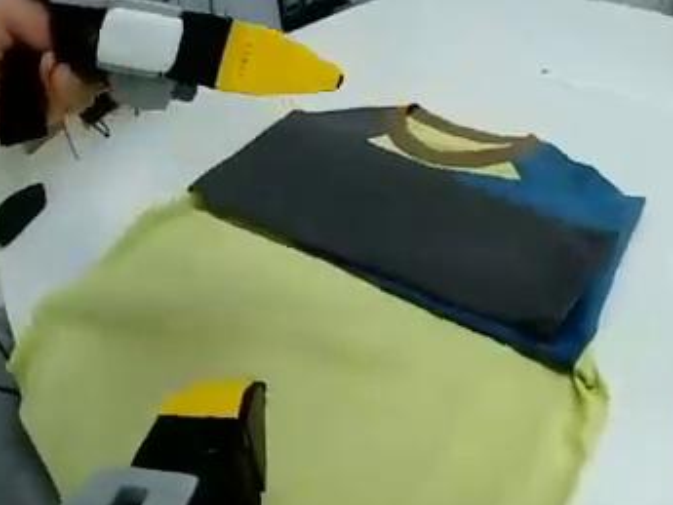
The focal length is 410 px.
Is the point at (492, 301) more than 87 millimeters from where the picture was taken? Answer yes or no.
Yes.
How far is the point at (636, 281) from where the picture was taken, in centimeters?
~19.9 centimeters.
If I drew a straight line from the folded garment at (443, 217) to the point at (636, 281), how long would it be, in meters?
~0.133 meters.
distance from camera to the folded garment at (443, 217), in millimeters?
~267 millimeters.
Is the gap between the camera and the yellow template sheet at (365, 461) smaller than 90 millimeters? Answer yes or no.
No.
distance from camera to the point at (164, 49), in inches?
~5.1 inches.
